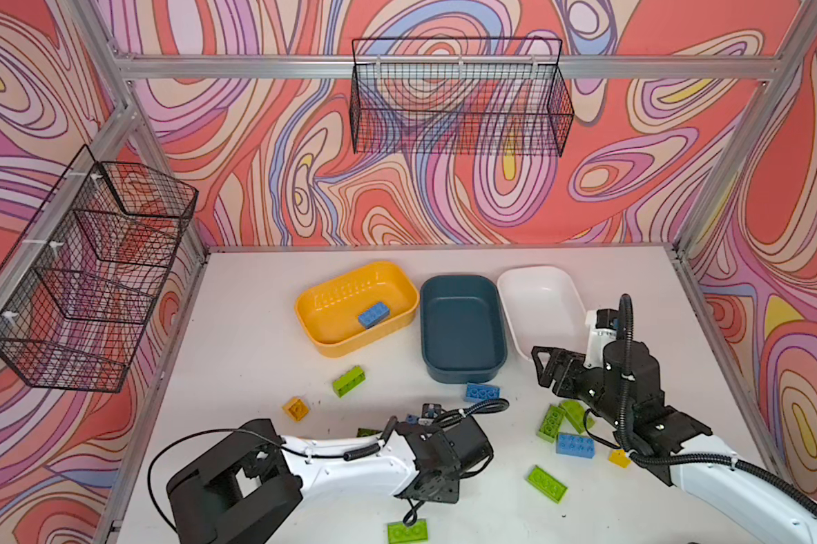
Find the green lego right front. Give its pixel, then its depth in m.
(552, 487), 0.863 m
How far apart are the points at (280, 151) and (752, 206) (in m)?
1.004
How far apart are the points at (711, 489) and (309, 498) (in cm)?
42.9
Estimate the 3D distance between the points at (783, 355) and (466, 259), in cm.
67.5
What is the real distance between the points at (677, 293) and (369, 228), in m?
0.744
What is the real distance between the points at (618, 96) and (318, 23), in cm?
59.5
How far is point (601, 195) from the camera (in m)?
1.183
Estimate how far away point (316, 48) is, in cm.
93.3
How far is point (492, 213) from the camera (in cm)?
122.2
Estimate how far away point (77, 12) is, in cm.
83.2
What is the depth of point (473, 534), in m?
0.815
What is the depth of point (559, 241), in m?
1.282
